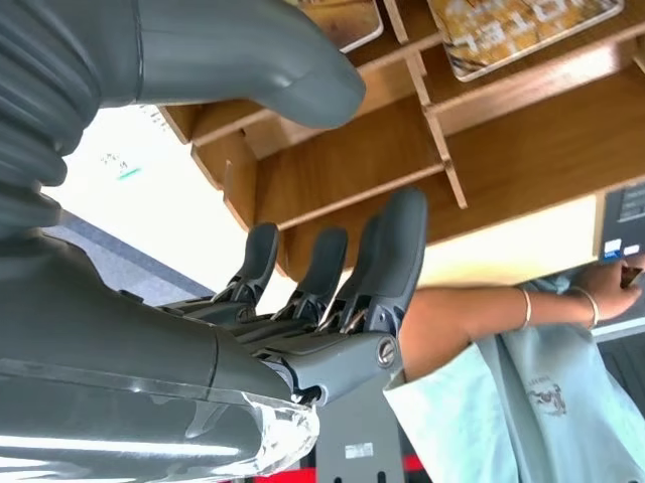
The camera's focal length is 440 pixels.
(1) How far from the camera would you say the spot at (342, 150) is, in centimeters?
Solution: 21.9 centimeters.
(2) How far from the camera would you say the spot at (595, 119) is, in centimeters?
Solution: 19.4 centimeters.
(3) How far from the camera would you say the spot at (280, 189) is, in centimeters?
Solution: 22.5 centimeters.
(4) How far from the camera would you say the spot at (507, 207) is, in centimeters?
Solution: 19.2 centimeters.
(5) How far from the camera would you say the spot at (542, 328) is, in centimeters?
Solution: 58.0 centimeters.
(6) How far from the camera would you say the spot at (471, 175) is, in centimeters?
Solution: 21.0 centimeters.
